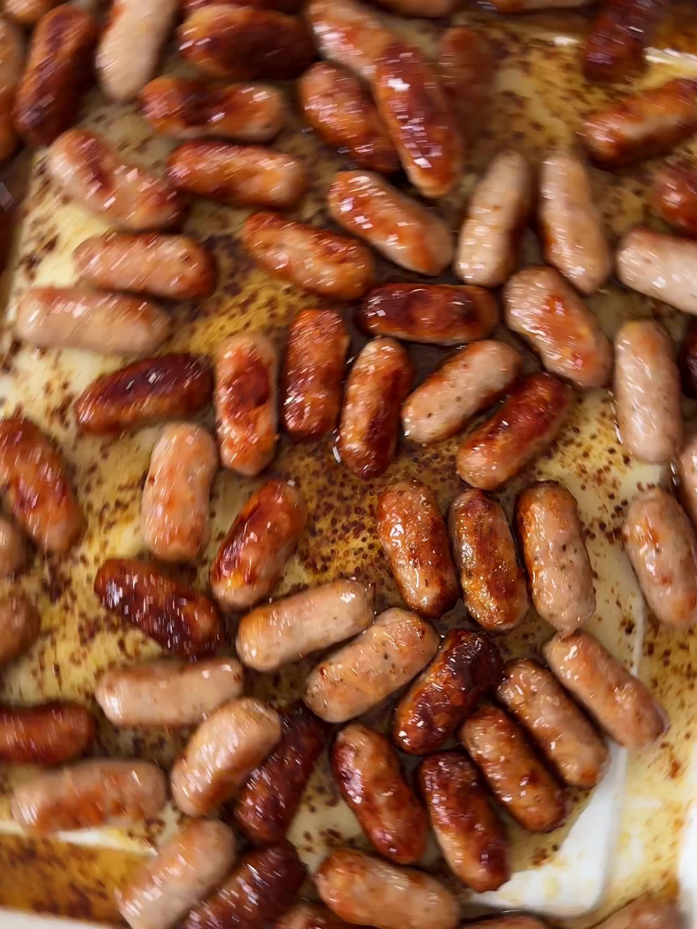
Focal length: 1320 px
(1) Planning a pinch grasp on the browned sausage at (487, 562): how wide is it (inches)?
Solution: Something like 1.0 in.
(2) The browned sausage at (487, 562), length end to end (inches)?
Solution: I'd say 2.4 in.
